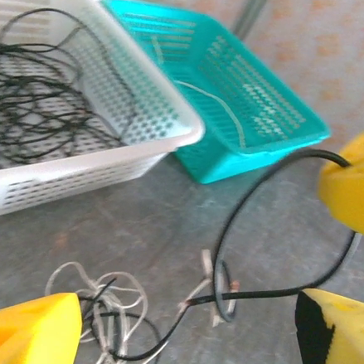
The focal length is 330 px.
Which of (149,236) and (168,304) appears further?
(149,236)

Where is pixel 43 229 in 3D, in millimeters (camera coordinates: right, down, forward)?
(-140, 48, 329)

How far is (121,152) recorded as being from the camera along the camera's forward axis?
0.295 metres

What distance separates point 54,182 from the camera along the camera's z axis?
0.301 m

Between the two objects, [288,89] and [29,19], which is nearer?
[29,19]

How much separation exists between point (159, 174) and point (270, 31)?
52.4 cm

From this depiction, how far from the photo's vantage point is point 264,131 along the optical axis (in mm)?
606

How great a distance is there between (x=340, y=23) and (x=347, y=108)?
0.169 metres

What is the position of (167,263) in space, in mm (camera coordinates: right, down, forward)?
(-17, 92, 362)

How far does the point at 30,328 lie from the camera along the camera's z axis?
0.070 m

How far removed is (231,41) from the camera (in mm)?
626

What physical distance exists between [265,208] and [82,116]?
0.982ft

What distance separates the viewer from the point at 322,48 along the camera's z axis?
691mm

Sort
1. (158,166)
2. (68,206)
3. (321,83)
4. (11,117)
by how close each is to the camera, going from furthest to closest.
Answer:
(321,83), (158,166), (11,117), (68,206)

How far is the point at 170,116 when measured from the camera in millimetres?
398

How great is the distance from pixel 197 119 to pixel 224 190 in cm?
14.6

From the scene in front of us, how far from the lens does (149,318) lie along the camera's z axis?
0.314 metres

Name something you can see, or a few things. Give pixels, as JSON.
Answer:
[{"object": "black cable", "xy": [225, 229]}]
